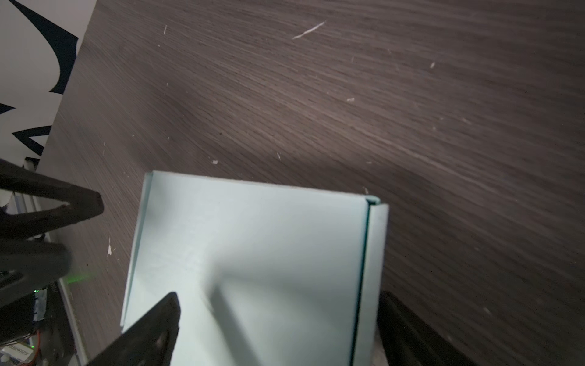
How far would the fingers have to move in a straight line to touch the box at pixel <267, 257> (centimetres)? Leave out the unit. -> 2.0
